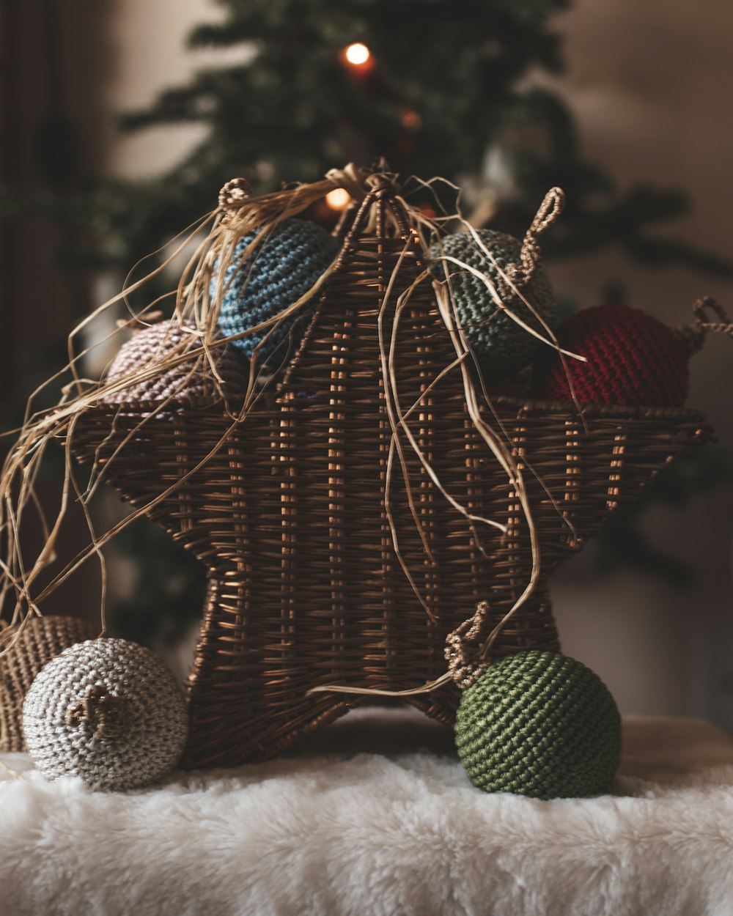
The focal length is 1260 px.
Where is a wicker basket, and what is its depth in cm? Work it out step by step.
Pixel: (338, 522)
Edge pixels: (205, 614), (691, 412)
Span in the image = √((691 - 205)² + (614 - 412)²) = 526 px
Actual span ≈ 27.3 cm
Depth = focal length × actual span / span in the image = 1260 × 27.3 / 526 = 65.4 cm
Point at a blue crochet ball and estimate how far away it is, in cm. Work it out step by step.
Pixel: (273, 281)
Edge pixels: (233, 345), (314, 224)
Span in the image = √((314 - 233)² + (345 - 224)²) = 146 px
Actual span ≈ 7.6 cm
Depth = focal length × actual span / span in the image = 1260 × 7.6 / 146 = 65.6 cm
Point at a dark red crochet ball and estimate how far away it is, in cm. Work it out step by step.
Pixel: (616, 360)
Edge pixels: (545, 358), (686, 362)
Span in the image = √((686 - 545)² + (362 - 358)²) = 141 px
Actual span ≈ 7.4 cm
Depth = focal length × actual span / span in the image = 1260 × 7.4 / 141 = 66.1 cm
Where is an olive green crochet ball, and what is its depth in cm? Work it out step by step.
Pixel: (539, 728)
Edge pixels: (457, 714), (620, 743)
Span in the image = √((620 - 457)² + (743 - 714)²) = 166 px
Actual span ≈ 7.9 cm
Depth = focal length × actual span / span in the image = 1260 × 7.9 / 166 = 60.0 cm
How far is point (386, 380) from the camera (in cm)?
64.5
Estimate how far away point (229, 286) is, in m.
0.657
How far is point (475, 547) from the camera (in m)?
0.654
